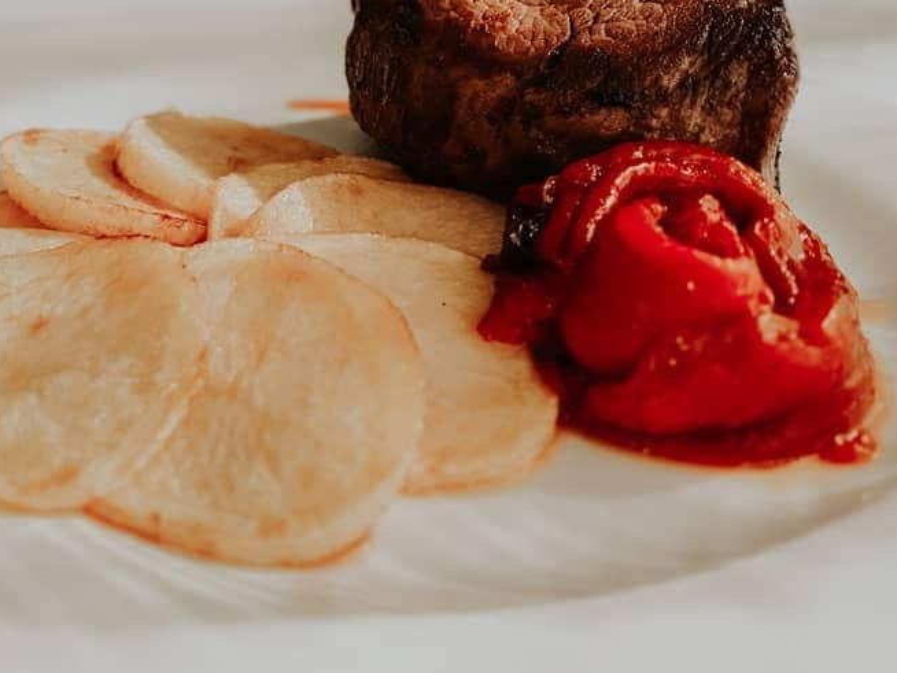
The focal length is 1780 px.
* **depth to the steak @ (560, 39):** 12.5 in
* **the crispy potato slice @ (15, 373) z-depth:** 10.5 in
* **depth at the roasted red pepper:** 10.9 in
